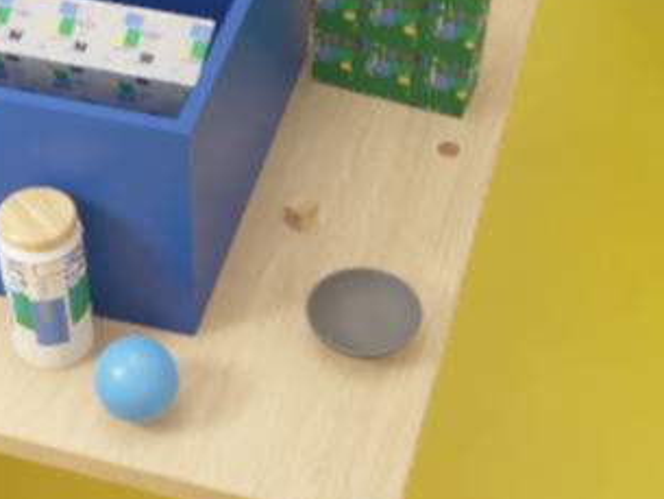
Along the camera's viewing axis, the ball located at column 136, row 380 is 100.9 cm out.
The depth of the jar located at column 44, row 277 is 100.7 cm.
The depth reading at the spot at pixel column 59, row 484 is 185.9 cm.
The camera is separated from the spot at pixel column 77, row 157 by 100.5 cm.
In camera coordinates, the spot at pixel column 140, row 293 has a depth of 109.5 cm.
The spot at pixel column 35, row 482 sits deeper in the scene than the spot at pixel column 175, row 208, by 84.1 cm.
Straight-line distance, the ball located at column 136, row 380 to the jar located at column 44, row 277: 10.3 cm.
